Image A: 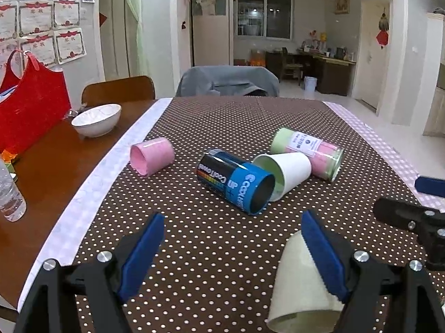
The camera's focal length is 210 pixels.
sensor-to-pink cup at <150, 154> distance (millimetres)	353
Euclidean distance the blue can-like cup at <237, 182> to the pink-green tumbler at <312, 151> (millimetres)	158
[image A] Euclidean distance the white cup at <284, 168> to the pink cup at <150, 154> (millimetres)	227
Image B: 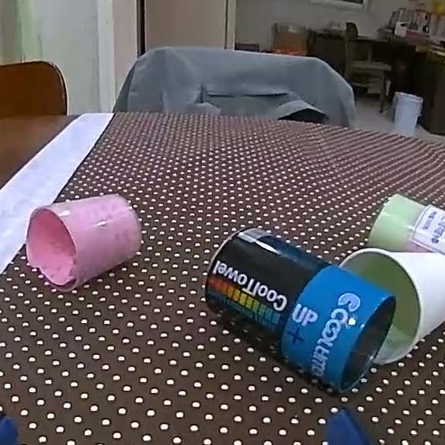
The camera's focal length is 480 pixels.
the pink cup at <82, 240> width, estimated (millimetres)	61
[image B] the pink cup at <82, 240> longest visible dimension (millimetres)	98
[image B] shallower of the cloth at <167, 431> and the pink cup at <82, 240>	cloth
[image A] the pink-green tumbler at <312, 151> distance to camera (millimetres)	353
